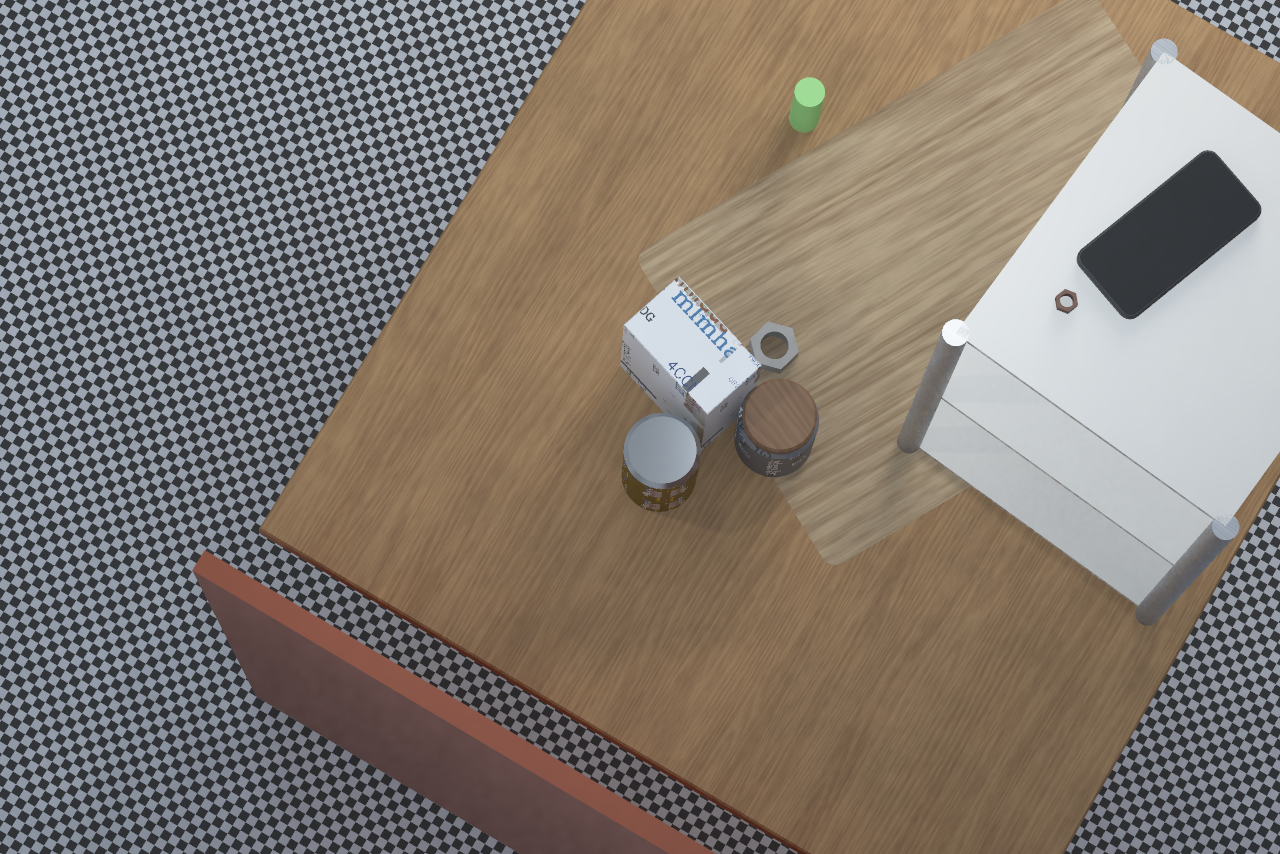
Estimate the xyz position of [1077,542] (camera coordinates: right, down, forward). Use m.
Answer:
(0.383, 0.101, 3.831)

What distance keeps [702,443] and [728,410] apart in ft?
0.198

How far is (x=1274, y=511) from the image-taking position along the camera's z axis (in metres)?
4.541

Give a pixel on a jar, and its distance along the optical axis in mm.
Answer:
(776, 428), 3736 mm

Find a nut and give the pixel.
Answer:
[1071, 296]

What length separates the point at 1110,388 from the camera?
3401 millimetres

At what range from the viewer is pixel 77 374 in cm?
454.3

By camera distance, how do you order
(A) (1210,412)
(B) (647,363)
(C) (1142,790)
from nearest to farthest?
(A) (1210,412) < (B) (647,363) < (C) (1142,790)

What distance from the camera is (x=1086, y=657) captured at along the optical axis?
381.8 cm

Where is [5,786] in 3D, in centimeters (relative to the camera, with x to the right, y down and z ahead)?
(-64.7, 36.6, 446.0)

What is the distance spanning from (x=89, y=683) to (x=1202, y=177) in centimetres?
152.8

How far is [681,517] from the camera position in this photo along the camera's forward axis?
383.4 centimetres

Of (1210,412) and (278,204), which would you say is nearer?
(1210,412)

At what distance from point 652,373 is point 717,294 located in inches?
6.00

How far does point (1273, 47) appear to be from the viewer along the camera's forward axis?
4.636 m

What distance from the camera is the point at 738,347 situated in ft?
12.108

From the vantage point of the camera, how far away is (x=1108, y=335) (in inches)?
134.21

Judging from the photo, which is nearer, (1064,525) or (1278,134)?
(1278,134)
